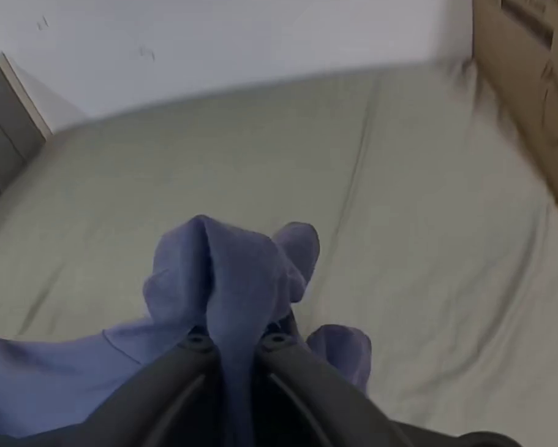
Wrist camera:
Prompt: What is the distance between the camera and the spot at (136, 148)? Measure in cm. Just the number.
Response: 85.2

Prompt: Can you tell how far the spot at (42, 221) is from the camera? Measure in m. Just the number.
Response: 0.737

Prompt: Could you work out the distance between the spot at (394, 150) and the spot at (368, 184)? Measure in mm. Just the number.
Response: 104

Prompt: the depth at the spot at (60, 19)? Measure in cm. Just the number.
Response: 81.1

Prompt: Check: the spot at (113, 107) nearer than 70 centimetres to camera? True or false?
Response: False.

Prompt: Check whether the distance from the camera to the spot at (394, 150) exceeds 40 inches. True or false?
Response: False.

